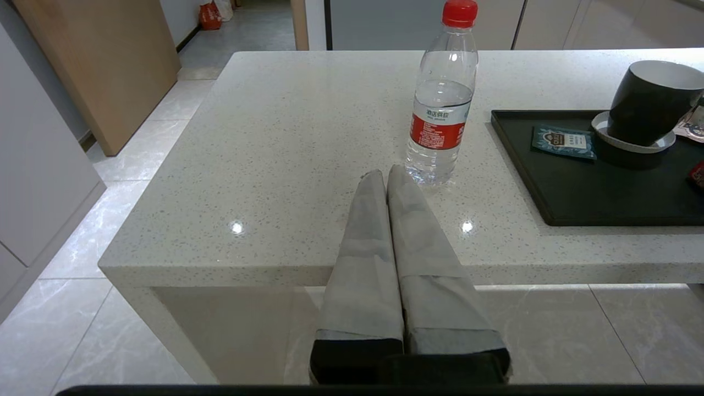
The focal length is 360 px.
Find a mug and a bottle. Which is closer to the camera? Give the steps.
Mug: at (661, 88), depth ≈ 44.3 cm
Bottle: at (451, 58), depth ≈ 36.2 cm
Compare the depths: 36.2 < 44.3
Answer: bottle
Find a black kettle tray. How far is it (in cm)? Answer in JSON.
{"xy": [595, 193], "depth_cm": 44.8}
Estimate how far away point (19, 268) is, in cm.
125.6
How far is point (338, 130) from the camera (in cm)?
55.6
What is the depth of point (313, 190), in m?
0.459
